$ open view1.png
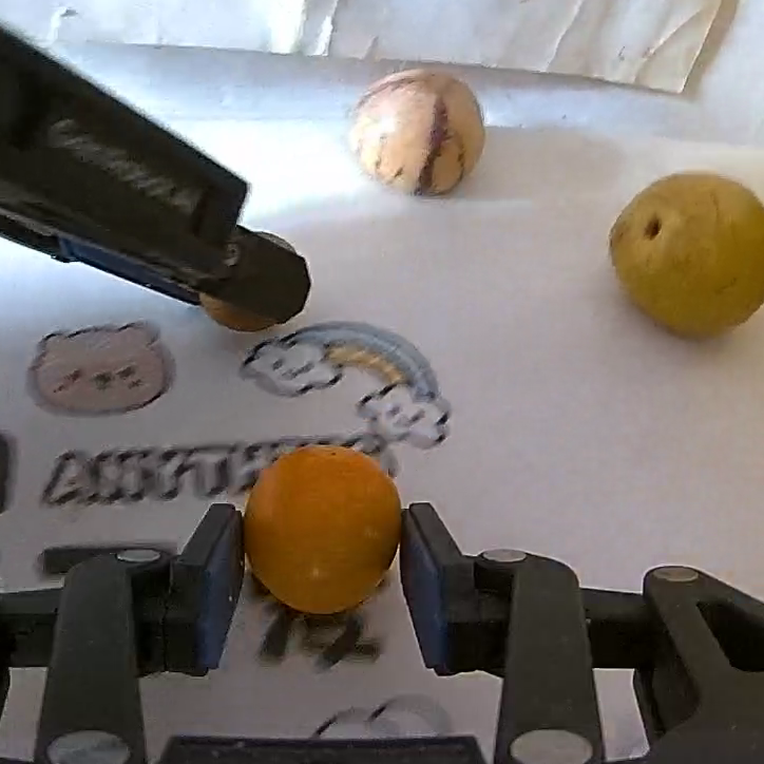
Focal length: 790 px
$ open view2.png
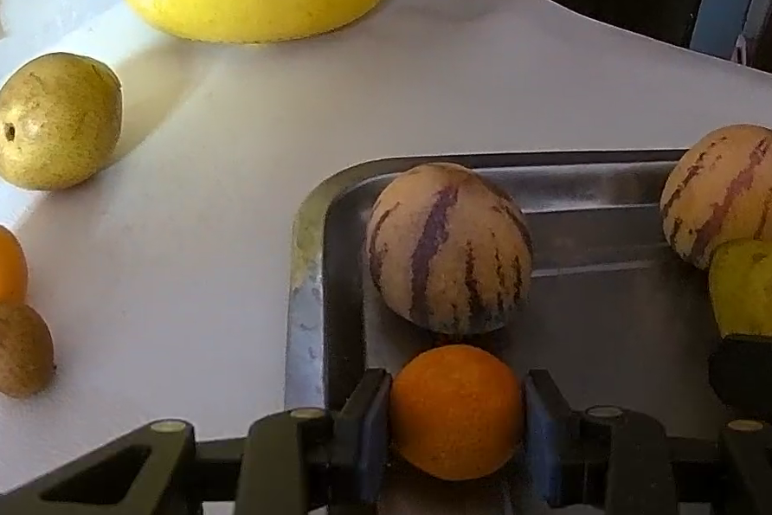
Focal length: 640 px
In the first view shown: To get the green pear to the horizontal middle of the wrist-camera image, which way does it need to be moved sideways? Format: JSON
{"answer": "left"}
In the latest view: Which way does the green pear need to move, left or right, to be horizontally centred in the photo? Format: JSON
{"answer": "right"}
